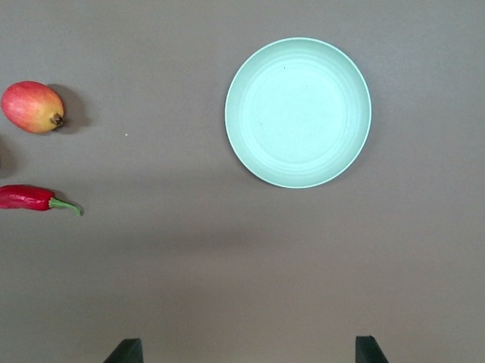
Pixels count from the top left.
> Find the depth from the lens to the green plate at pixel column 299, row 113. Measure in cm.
56.6 cm
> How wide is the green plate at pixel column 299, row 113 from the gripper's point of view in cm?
22.2 cm
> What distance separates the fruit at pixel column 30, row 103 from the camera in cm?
52.2 cm
